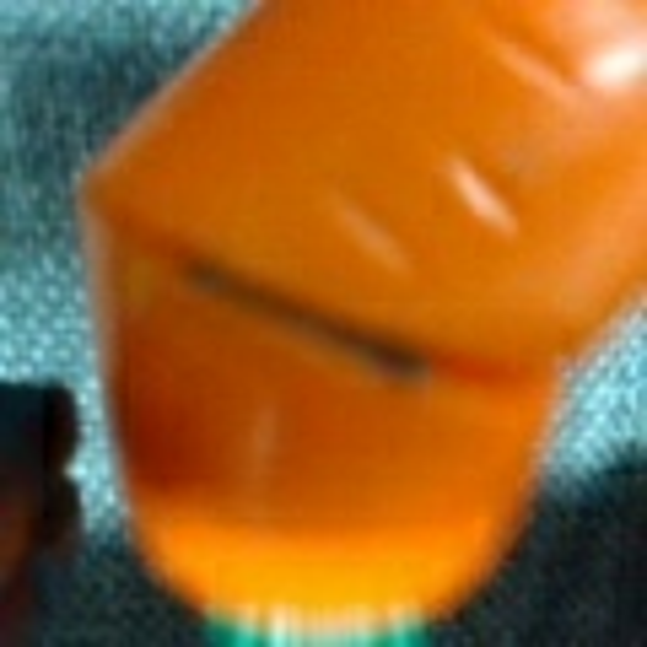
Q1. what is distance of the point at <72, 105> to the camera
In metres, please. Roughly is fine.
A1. Estimated at 0.08 m.

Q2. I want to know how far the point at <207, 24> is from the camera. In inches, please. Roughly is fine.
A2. About 3 in from the camera.

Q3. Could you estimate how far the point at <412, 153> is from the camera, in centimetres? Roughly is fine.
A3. 5 cm from the camera.

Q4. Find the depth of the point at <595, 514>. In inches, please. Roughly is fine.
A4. Approximately 4 in.

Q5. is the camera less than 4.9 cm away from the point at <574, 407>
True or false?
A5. false

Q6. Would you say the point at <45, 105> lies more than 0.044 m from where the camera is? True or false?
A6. true

